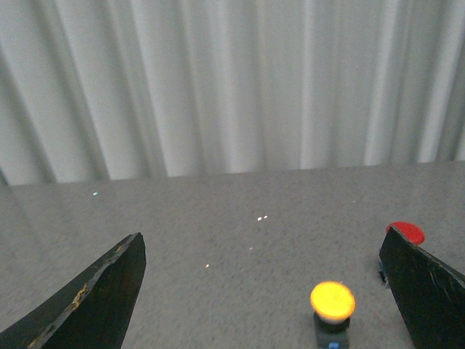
> If the camera pans left, will the red button @ 412,232 drift toward the middle of the frame?
no
> To get the yellow cap @ 331,298 centred in the shot as soon as possible, should the camera turn right or left?
right
> If this image were split down the middle into two tiles, which tile would hold the yellow cap @ 331,298, left or right?
right
